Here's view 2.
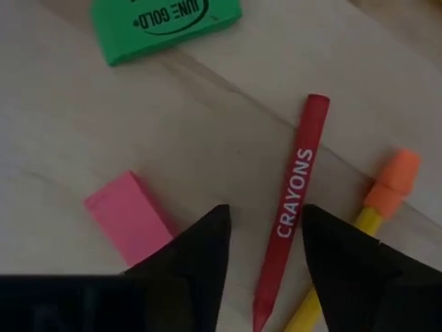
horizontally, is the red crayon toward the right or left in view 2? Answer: Right.
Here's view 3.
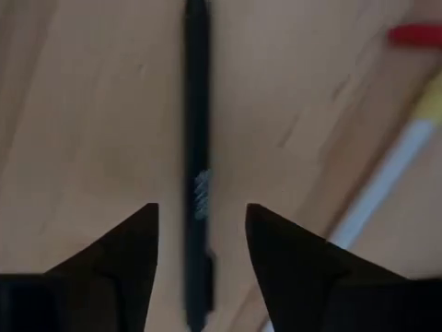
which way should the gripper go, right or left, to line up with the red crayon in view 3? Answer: Right.
